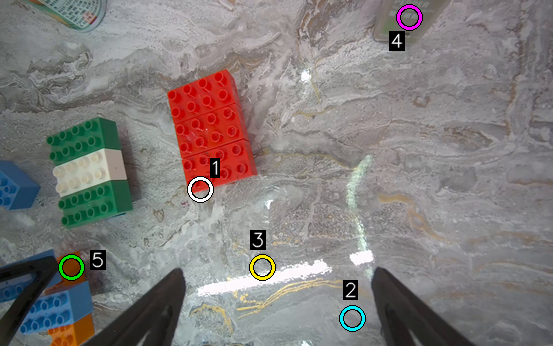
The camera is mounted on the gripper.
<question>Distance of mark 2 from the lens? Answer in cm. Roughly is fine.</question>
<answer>19 cm.</answer>
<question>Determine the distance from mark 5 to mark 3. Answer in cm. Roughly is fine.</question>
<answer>23 cm.</answer>
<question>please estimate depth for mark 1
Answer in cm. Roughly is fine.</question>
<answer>18 cm.</answer>
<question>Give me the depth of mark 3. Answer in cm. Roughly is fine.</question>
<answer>21 cm.</answer>
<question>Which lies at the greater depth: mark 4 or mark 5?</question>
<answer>Mark 5.</answer>
